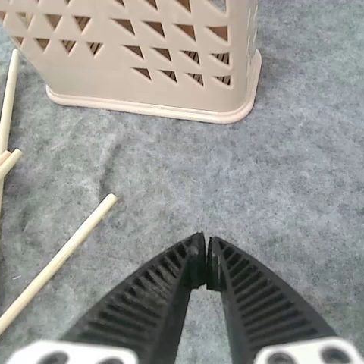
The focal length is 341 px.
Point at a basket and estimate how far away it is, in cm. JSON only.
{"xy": [154, 68], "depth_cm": 18.9}
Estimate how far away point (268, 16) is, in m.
0.26
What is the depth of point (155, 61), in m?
0.18
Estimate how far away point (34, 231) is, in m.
0.19
